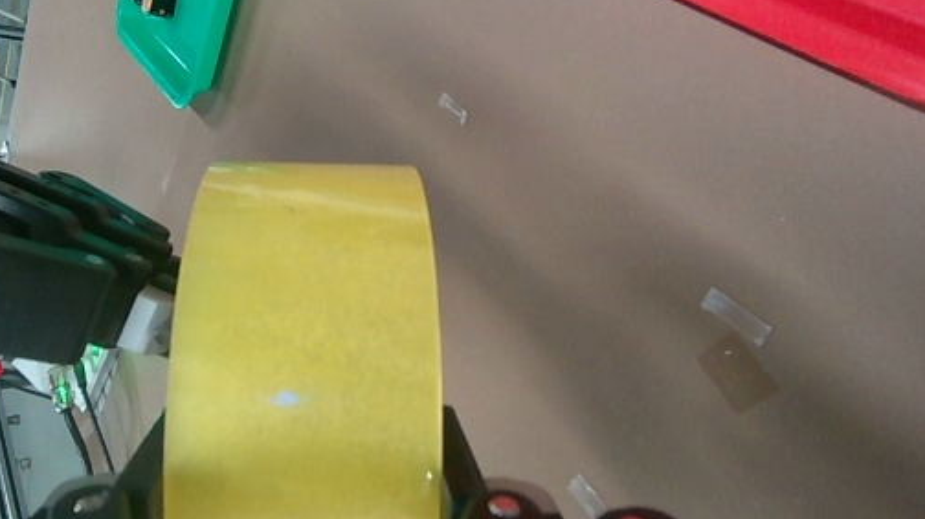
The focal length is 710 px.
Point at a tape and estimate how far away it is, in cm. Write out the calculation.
Pixel: (303, 474)
Endpoints: (169, 393), (439, 393)
Apparent size = 439 − 169 = 270 px
Real size ≈ 4.9 cm
Distance = focal length × real size / apparent size = 710 × 4.9 / 270 = 12.9 cm
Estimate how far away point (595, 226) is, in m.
0.373
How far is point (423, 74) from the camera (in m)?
0.481
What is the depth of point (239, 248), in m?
0.141
